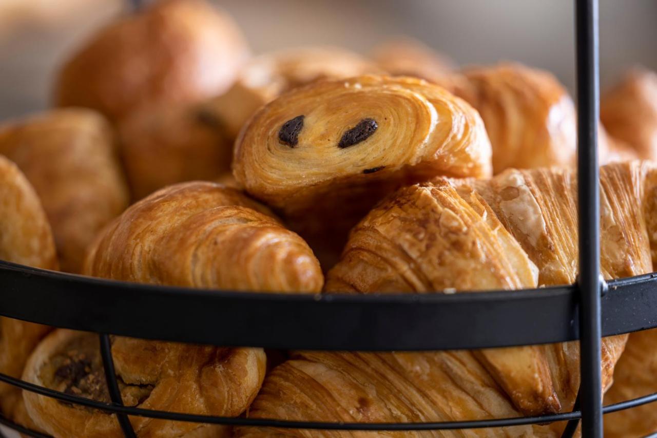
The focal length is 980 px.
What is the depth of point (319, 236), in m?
0.317
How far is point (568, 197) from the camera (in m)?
0.282
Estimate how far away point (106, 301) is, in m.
0.242
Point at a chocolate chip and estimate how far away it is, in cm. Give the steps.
Pixel: (358, 133)
Edges: (338, 147), (375, 121)
Size in the image = sqrt((375 - 338)^2 + (147 - 121)^2) = 45 px
Actual size: about 1.3 cm
Depth = focal length * actual size / size in the image = 980 * 1.3 / 45 = 28.3 cm
